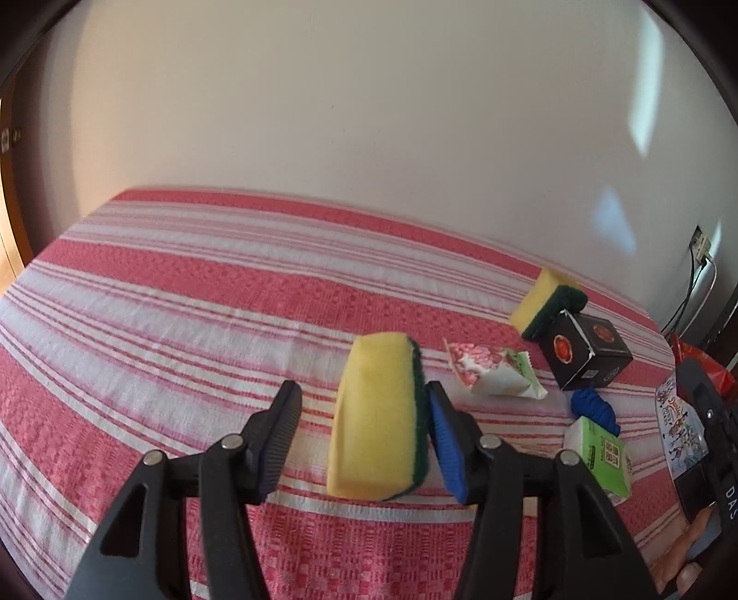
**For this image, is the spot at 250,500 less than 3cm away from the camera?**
No

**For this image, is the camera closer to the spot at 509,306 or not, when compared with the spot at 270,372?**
No

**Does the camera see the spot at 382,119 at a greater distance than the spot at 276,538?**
Yes

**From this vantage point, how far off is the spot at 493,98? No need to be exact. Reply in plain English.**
It's 25cm away.

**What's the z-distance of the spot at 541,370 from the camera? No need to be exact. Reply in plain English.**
It's about 20cm away.

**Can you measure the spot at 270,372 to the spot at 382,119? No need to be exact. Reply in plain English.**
Close to 32cm.

